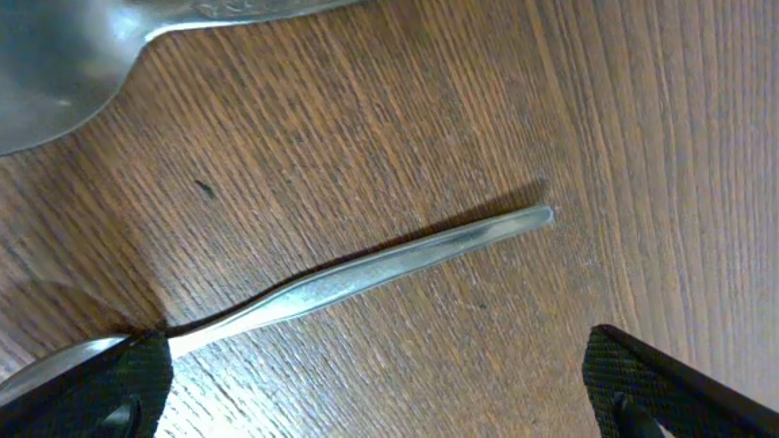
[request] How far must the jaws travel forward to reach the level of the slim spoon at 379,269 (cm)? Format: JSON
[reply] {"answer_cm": 2.0}
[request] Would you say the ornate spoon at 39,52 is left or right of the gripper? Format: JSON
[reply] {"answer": "left"}
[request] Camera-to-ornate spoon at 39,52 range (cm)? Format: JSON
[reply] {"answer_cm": 6.8}
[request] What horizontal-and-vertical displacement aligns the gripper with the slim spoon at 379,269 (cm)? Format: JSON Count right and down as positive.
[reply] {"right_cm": 0.1, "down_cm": -0.7}
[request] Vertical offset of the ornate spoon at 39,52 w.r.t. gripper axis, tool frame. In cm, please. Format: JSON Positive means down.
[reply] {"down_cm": -6.2}
